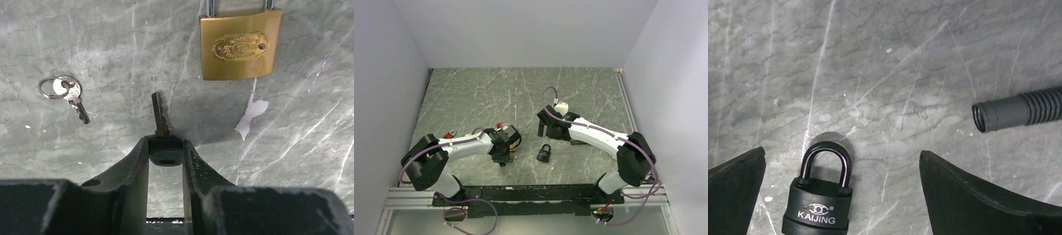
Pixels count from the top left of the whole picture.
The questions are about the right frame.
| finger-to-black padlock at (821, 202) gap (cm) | 8.3 |
